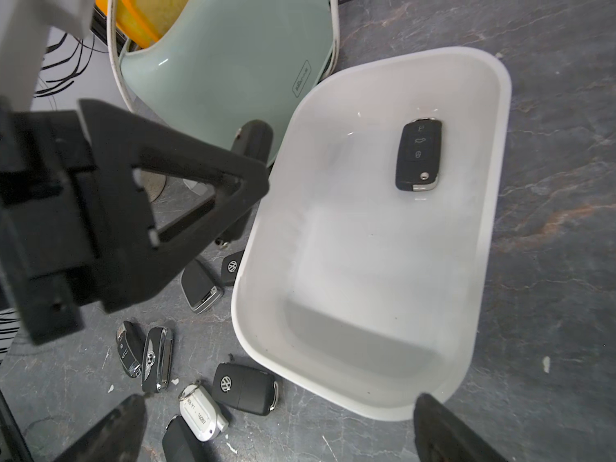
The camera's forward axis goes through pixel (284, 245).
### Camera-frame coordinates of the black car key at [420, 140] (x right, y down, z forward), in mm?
(123, -84, 239)

